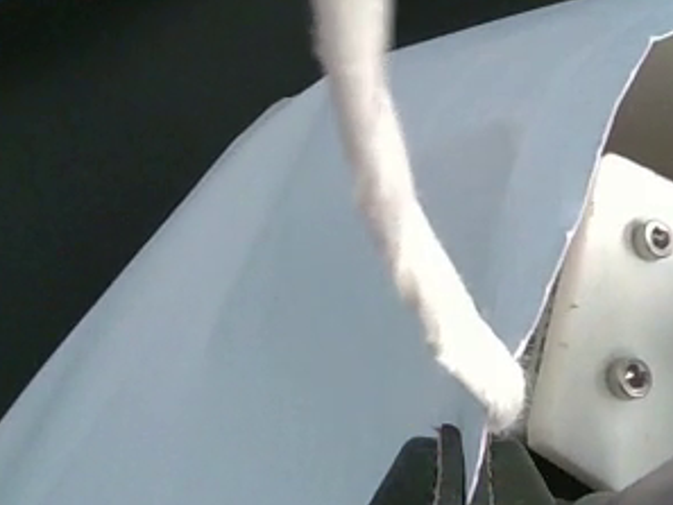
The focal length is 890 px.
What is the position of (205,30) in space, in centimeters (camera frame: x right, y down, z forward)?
(-6.4, -11.0, 44.3)

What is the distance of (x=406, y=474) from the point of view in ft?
0.267

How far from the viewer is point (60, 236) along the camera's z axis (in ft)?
1.284

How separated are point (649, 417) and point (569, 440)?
0.038 ft

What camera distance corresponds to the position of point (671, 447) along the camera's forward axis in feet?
0.361

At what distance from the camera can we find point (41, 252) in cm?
38.8

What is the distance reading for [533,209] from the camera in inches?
4.62

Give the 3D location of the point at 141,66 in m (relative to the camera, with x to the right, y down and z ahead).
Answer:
(-0.091, -0.088, 0.429)

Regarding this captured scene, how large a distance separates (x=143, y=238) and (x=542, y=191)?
0.980 feet

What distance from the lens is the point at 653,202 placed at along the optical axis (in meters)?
0.121

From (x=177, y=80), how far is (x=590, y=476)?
35.6cm

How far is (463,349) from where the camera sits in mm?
106

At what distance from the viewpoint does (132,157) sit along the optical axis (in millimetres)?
411

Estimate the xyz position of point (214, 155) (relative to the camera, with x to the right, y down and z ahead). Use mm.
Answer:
(-55, -45, 417)

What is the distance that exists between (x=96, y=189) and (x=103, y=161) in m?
0.014

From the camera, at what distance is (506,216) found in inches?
4.82
